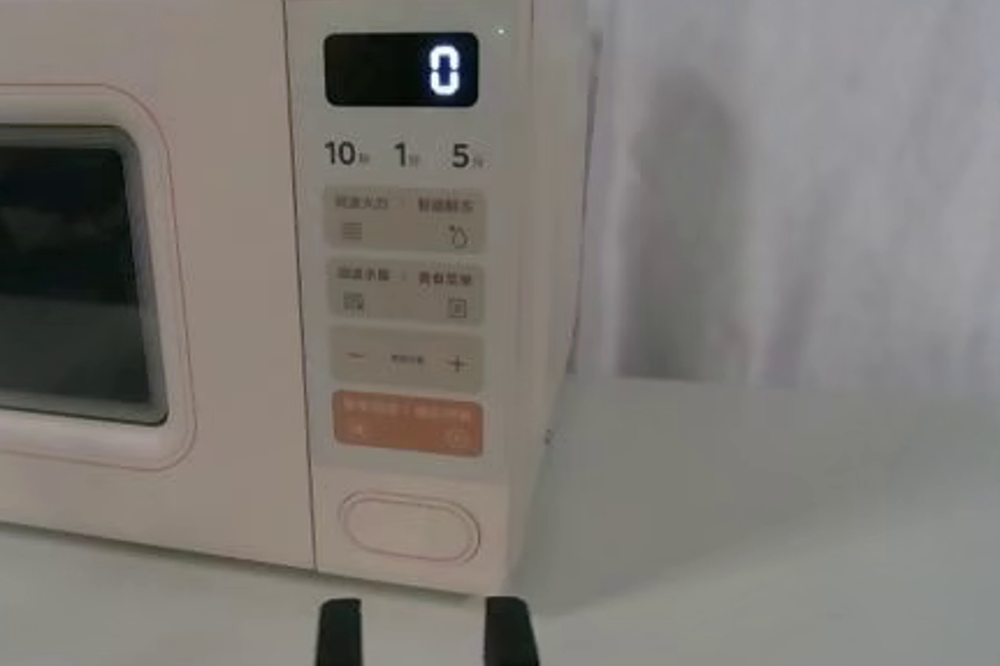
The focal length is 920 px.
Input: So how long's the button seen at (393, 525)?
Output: Probably 5.5 cm.
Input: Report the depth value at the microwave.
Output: About 35.3 cm from the camera.
